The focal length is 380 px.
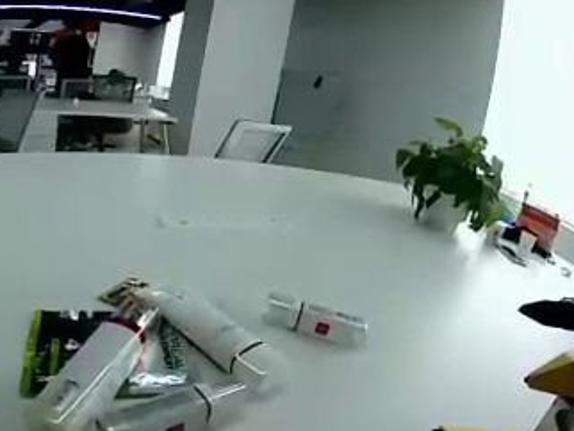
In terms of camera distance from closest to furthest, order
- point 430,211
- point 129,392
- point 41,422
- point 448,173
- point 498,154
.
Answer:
1. point 41,422
2. point 129,392
3. point 448,173
4. point 430,211
5. point 498,154

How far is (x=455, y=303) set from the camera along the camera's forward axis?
0.631 metres

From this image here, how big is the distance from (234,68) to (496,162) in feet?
7.708

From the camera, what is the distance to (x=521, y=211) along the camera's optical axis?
153.5 cm

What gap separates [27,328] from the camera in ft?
0.958

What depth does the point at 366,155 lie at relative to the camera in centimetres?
325.3

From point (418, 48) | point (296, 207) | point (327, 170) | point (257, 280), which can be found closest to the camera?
point (257, 280)

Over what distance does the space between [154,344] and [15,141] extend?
187.3cm

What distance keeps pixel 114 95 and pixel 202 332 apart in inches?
155.28

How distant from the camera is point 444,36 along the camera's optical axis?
2596 mm

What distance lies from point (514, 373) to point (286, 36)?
3.215 metres

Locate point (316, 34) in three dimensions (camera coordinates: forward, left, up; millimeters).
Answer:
(3667, -386, 1911)

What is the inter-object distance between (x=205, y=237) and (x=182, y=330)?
0.278m

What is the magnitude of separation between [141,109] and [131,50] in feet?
13.559

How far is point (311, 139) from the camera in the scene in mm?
3759

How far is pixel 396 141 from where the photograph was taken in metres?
3.013

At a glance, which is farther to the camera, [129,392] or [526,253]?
[526,253]

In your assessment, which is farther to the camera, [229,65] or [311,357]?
[229,65]

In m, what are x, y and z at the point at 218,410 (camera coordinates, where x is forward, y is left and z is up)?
(0.263, 0.049, -0.152)

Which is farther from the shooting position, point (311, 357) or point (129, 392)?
point (311, 357)

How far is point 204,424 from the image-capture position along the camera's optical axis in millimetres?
250

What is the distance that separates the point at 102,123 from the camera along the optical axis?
3276mm

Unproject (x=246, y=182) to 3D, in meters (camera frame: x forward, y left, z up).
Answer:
(1.061, 0.112, 0.094)
